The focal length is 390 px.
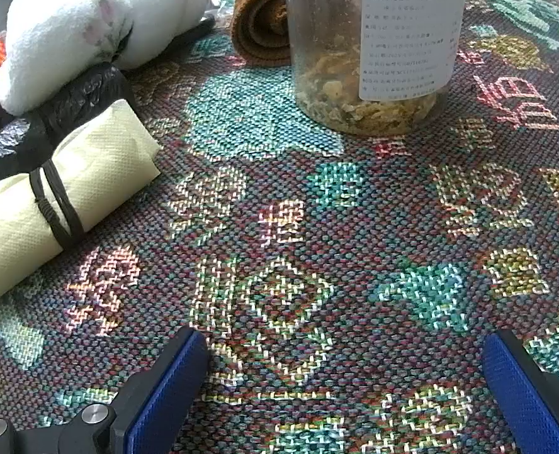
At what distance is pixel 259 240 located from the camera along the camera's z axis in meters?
0.137

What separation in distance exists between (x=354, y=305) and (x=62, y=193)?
11.8cm

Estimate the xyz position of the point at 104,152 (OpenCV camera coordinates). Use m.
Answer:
(-0.072, -0.030, 0.145)

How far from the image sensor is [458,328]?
10.4 cm

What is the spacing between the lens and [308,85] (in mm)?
161

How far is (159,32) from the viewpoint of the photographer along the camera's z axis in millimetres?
201

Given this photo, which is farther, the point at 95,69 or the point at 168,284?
the point at 95,69

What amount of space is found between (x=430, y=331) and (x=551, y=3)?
0.373 metres

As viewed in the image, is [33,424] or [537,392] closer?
[537,392]

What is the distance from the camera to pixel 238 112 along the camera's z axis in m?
0.186

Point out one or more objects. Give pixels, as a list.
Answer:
- clear plastic jar (378, 1)

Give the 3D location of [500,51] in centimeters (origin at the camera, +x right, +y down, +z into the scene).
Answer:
(13.7, -11.5, 20.2)

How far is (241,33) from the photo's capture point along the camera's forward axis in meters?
0.197

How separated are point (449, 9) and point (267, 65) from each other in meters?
0.115

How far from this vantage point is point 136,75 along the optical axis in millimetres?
235

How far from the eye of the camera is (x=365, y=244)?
12.8cm

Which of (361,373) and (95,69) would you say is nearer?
(361,373)

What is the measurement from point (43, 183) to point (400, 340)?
0.146 meters
